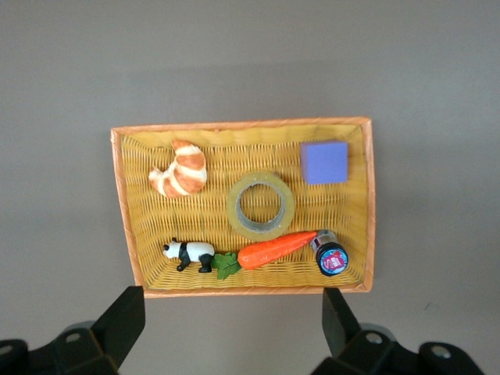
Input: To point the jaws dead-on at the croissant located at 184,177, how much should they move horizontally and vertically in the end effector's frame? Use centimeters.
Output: 9.7 cm to the left, 5.5 cm up.
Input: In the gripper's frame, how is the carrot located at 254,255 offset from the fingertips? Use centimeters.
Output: 1.3 cm to the right, 8.0 cm down, 35.1 cm forward.
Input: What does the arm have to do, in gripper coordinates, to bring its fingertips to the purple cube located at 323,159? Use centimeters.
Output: 11.7 cm to the right, 8.3 cm up, 29.9 cm forward.
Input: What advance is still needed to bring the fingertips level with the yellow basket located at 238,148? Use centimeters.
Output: 36.4 cm.
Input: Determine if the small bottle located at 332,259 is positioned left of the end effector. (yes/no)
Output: No.
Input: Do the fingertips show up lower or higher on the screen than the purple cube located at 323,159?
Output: Lower.
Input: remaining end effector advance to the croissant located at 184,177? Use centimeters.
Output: 31.9 cm.
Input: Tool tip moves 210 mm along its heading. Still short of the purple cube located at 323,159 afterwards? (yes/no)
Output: Yes.
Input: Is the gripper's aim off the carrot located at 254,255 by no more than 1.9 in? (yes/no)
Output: No.
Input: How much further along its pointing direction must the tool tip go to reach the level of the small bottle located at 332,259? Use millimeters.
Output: 293 mm.
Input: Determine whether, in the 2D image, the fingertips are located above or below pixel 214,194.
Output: Below.
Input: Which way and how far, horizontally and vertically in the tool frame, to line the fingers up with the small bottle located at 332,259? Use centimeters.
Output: 13.2 cm to the right, 6.9 cm down.
